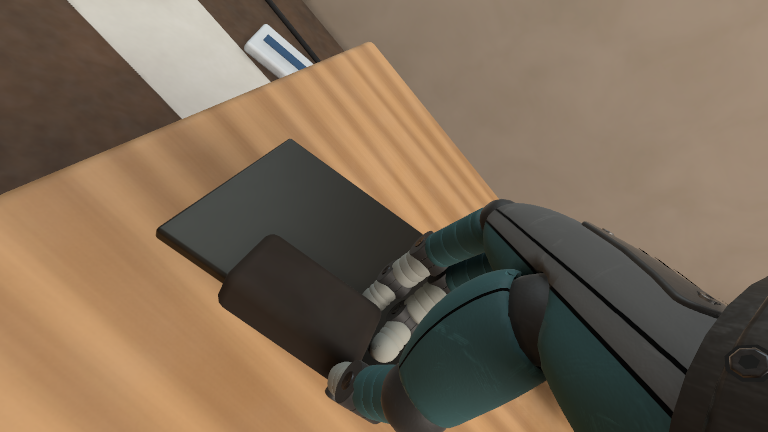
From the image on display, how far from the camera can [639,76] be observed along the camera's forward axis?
1.690m

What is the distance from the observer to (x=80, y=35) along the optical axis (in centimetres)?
110.3

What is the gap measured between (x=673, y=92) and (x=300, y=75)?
1.912m

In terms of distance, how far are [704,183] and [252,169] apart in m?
2.299

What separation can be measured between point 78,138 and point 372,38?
4.910 feet

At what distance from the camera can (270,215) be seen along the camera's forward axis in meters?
0.194

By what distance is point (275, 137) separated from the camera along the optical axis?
35.4cm

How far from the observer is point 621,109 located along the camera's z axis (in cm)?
178.4

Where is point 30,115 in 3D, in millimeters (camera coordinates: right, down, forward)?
(-872, -248, 923)

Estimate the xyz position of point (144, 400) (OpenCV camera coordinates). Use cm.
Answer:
(-12.9, 9.9, 20.1)

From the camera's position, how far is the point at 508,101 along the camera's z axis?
1.950m

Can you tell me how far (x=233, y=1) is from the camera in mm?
1654

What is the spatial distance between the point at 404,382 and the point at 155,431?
7.23 inches

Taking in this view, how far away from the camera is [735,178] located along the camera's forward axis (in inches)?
69.42

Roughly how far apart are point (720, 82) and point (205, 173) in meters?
2.119

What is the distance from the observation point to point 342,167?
0.402 metres

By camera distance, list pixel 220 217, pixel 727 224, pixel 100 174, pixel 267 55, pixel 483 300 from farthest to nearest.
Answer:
pixel 727 224
pixel 267 55
pixel 100 174
pixel 220 217
pixel 483 300

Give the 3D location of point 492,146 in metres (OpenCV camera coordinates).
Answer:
(0.611, -0.391, 2.107)

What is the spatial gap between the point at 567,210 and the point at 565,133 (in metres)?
0.463

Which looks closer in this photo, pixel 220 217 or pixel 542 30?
pixel 220 217

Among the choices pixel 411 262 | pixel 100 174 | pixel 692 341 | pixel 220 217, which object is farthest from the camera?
pixel 100 174

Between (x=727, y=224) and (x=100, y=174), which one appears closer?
(x=100, y=174)
